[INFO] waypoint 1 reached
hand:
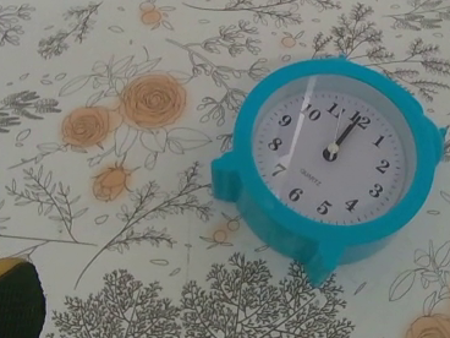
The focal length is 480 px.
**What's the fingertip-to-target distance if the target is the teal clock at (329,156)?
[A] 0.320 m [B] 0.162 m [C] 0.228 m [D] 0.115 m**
[B] 0.162 m

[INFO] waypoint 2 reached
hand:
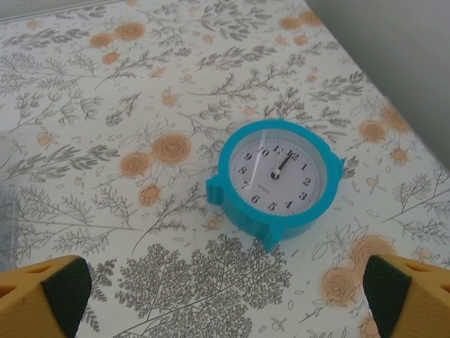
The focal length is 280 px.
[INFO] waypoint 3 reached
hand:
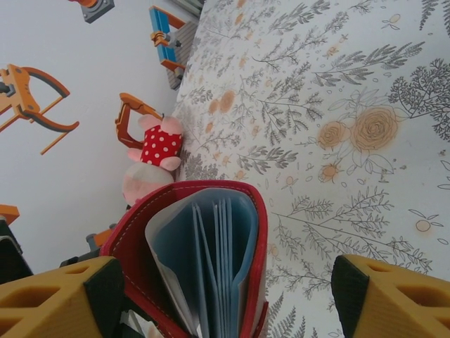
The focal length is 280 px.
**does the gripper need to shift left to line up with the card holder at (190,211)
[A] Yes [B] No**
[A] Yes

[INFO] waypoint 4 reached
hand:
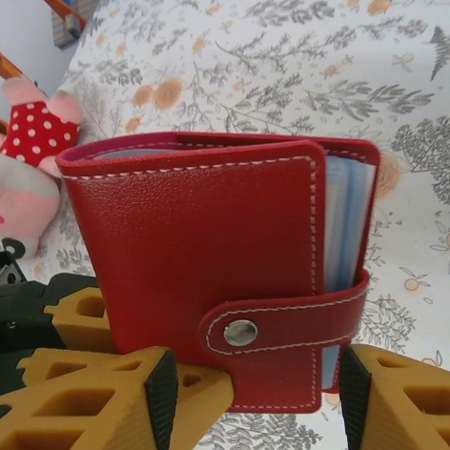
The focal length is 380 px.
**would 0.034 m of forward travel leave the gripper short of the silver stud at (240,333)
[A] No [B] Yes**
[A] No

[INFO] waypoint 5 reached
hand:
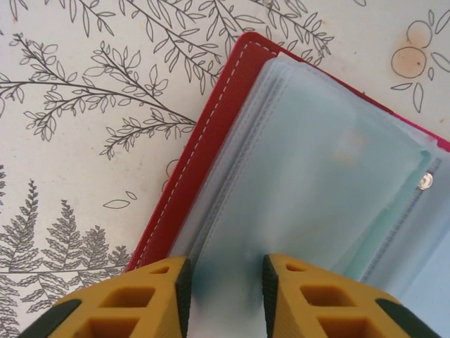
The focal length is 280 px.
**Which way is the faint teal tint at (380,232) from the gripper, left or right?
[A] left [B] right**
[B] right

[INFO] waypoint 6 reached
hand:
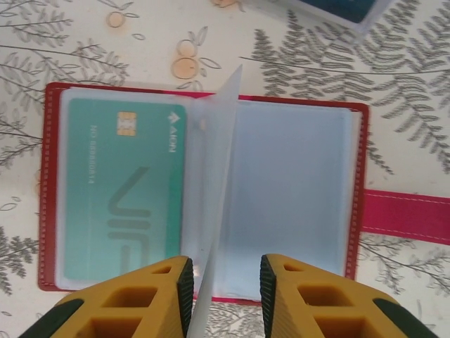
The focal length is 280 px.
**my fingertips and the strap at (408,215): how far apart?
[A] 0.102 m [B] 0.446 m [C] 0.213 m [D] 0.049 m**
[A] 0.102 m

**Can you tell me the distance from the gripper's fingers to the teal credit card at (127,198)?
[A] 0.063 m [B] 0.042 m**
[A] 0.063 m

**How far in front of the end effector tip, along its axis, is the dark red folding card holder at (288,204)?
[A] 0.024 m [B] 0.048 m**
[B] 0.048 m

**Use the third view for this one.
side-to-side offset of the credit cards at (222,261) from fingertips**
Left by 0.002 m.

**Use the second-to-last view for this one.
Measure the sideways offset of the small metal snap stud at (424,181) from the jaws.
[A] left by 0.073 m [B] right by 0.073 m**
[B] right by 0.073 m

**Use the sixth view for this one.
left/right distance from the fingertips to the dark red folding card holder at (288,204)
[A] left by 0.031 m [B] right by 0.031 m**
[B] right by 0.031 m

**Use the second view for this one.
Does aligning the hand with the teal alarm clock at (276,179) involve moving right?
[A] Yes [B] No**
[A] Yes

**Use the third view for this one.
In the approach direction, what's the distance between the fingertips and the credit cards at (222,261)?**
0.009 m.

